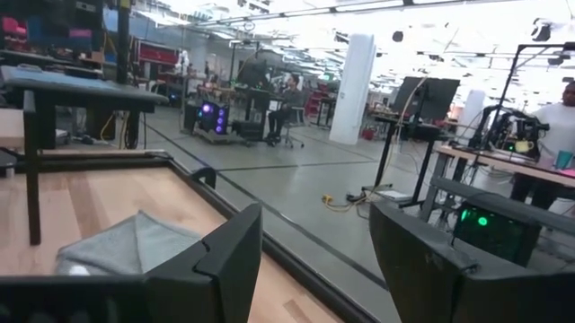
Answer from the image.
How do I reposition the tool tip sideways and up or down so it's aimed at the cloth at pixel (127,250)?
Left 22.9 cm / down 19.3 cm
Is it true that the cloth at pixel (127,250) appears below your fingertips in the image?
Yes
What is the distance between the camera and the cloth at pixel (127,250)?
39.1 cm
